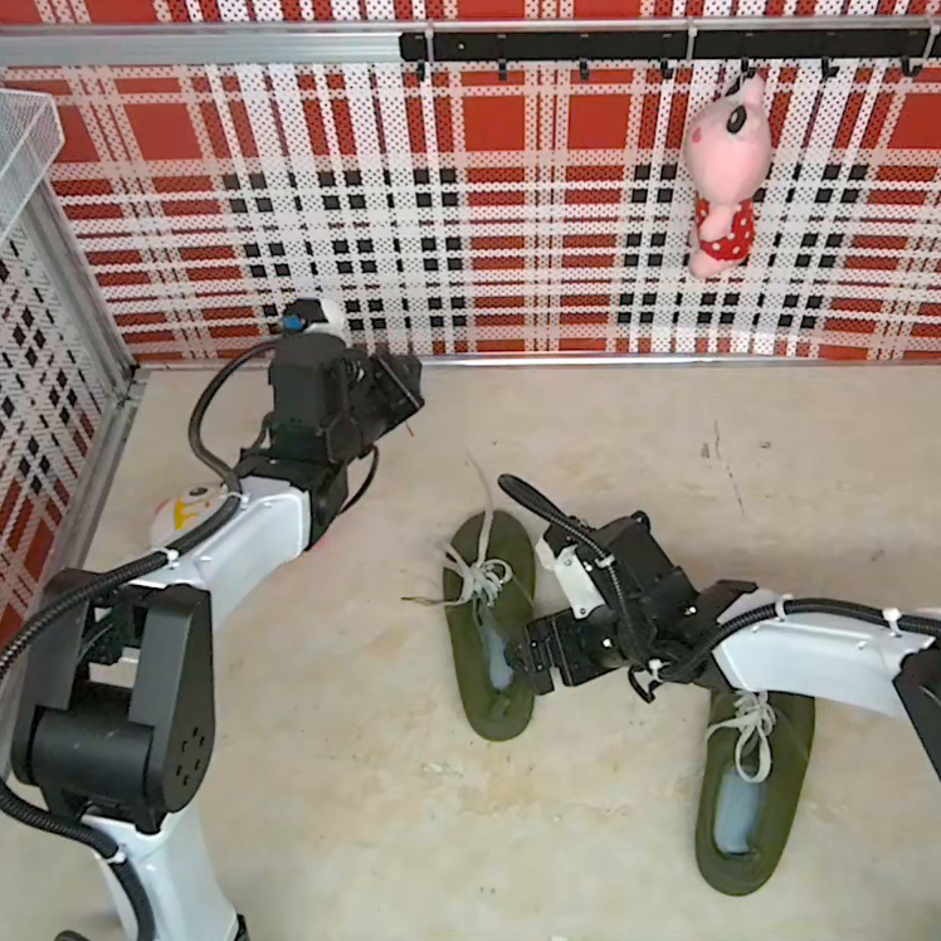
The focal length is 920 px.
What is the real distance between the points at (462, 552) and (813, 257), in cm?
60.0
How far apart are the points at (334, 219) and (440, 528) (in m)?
0.397
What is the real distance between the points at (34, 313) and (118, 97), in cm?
28.0
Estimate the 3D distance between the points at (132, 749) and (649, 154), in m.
0.825
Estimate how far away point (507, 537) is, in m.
0.997
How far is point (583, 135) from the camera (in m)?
1.027
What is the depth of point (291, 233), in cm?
112.4
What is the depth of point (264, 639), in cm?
98.4
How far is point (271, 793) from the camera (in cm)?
88.5
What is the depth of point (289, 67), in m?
0.960
